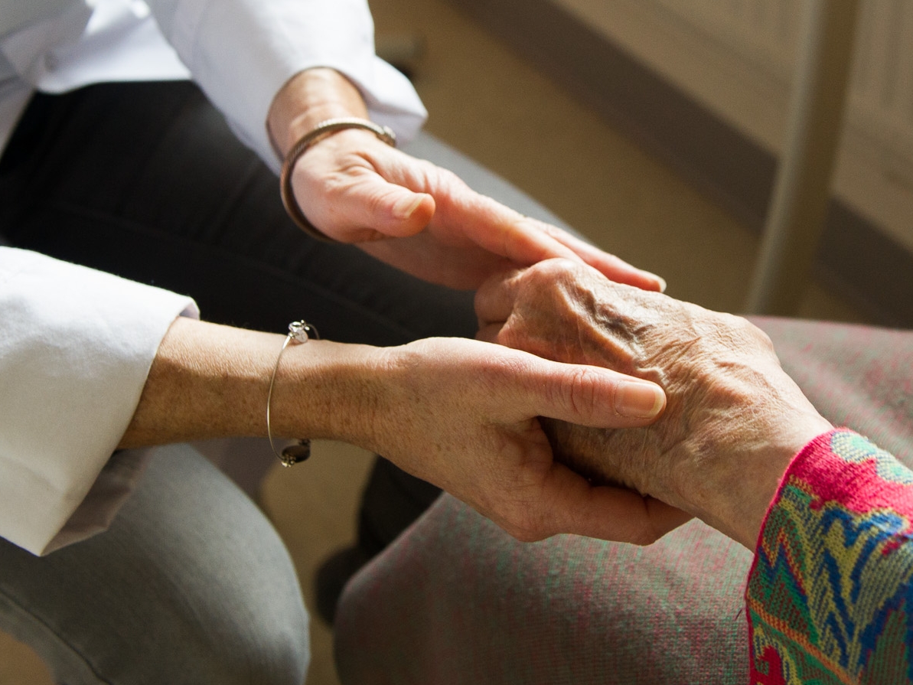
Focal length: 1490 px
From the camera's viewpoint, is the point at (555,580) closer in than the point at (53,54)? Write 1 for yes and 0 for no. 1
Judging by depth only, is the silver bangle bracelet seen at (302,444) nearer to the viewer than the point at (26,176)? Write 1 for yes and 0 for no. 1
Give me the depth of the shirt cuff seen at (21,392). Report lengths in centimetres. 61.2 cm
